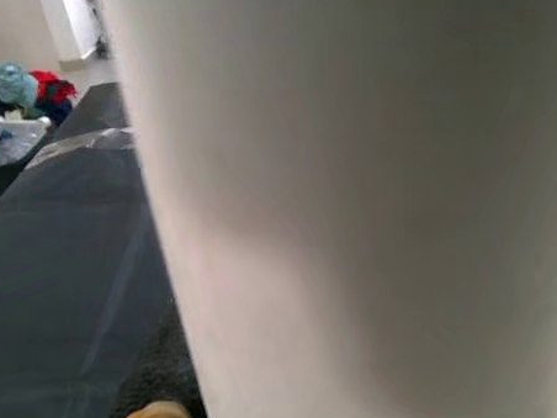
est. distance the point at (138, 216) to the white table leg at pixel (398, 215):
39 centimeters
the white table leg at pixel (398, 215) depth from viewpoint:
6 centimeters
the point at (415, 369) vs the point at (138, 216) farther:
the point at (138, 216)
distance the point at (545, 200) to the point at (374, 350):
3 centimeters
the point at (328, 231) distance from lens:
6 centimeters
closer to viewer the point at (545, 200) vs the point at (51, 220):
the point at (545, 200)
